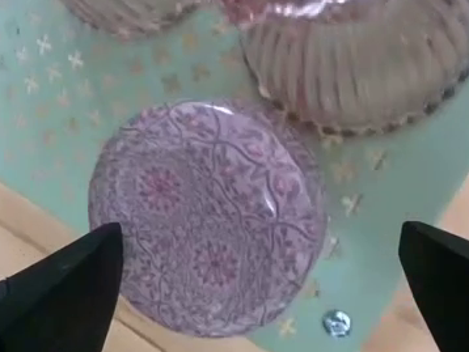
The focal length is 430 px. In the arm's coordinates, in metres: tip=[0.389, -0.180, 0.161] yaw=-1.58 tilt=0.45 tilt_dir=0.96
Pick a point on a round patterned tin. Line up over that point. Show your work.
Round patterned tin: pixel (206, 183)
Going straight down, the gripper lands at: (274, 247)
Offset right in the image ≈ -0.012 m
Offset up in the image ≈ 0.017 m
Image right, in the arm's axes = (cos(yaw), sin(yaw)) = (cos(-1.58), sin(-1.58)) = (-0.009, -1.000)
Image up, in the arm's axes = (-sin(yaw), cos(yaw)) = (1.000, -0.009)
Move = offset right × image right + offset up × image up = -0.012 × (-0.009, -1.000) + 0.017 × (1.000, -0.009) = (0.017, 0.012) m
New position = tip + move = (0.389, -0.180) + (0.017, 0.012) = (0.406, -0.168) m
Distance to move = √(0.017² + 0.012²) = 0.021 m
Lined up already (within 0.02 m)? 0.021 ≥ 0.02, so no
